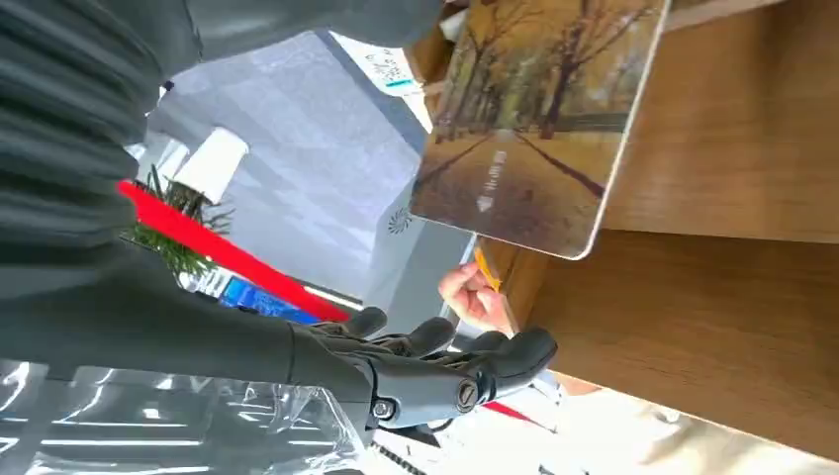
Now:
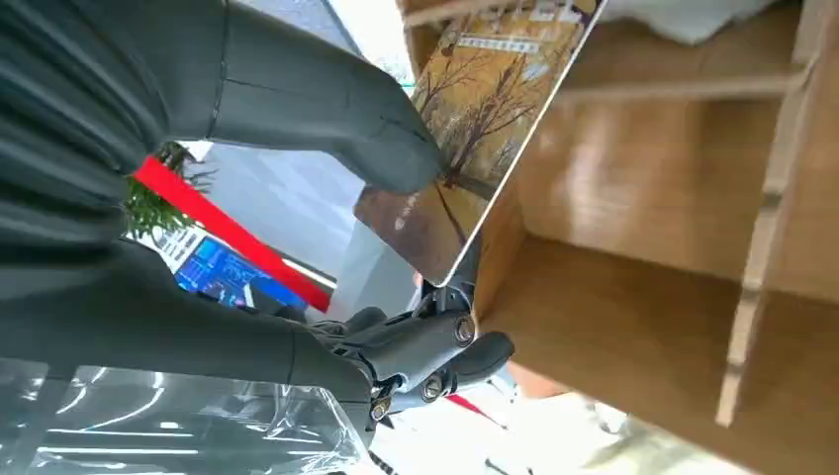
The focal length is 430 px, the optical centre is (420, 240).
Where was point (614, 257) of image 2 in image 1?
[665, 240]
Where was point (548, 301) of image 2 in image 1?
[597, 298]
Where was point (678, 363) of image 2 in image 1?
[765, 351]
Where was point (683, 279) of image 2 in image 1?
[750, 254]
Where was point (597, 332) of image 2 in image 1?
[659, 327]
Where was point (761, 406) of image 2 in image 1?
out of view
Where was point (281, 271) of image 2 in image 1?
[305, 299]
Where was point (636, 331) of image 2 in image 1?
[706, 319]
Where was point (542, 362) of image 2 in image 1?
[601, 368]
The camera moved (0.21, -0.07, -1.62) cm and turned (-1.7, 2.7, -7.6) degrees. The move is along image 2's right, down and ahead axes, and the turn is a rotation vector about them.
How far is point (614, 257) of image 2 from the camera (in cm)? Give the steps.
Match in image 1: (665, 240)
Lens distortion: small
Without the rotation = (665, 240) rotated by (1.7, -2.7, 7.6) degrees = (638, 258)
Shift in x = 638 - 614 = 24 px
Pixels from centre = 638 - 420 = 218 px
Depth = (focal length × move right - pixels from centre × move ahead) / shift = (430 × 0.21 - 218 × (-1.62)) / 24 = (90.3 - (-353.16)) / 24 = 443.46 / 24 = 18.5 cm
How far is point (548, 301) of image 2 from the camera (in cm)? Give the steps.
Match in image 1: (597, 298)
Lens distortion: small
Without the rotation = (597, 298) rotated by (1.7, -2.7, 7.6) degrees = (565, 305)
Shift in x = 565 - 548 = 17 px
Pixels from centre = 565 - 420 = 145 px
Depth = (focal length × move right - pixels from centre × move ahead) / shift = (430 × 0.21 - 145 × (-1.62)) / 17 = (90.3 - (-234.9)) / 17 = 325.2 / 17 = 19.1 cm
